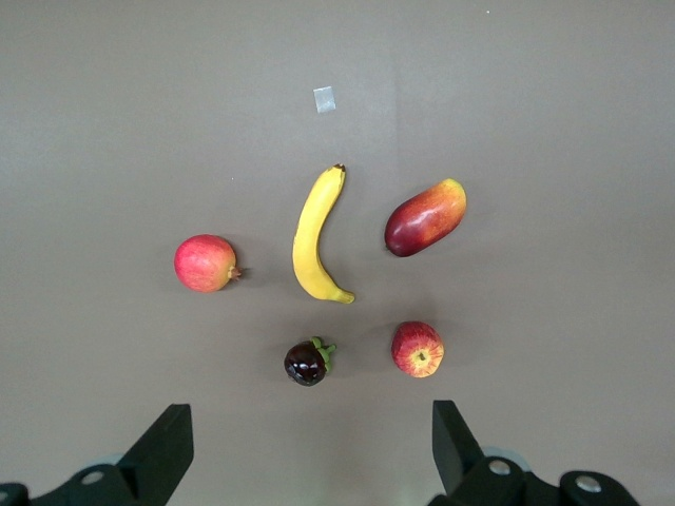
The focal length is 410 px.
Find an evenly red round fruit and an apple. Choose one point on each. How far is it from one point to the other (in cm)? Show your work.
Evenly red round fruit: at (205, 260), depth ≈ 51.6 cm
Apple: at (418, 350), depth ≈ 53.3 cm
Difference across the image ≈ 29.6 cm
Depth difference = 53.3 - 51.6 = 1.7 cm
Straight-line distance = sqrt(difference across the image^2 + depth difference^2) = sqrt(29.6^2 + 1.7^2) = 29.6 cm
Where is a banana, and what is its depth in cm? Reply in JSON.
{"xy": [312, 276], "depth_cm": 54.7}
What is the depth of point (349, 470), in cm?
64.6
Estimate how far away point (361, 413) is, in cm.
62.4
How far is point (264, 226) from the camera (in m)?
0.57
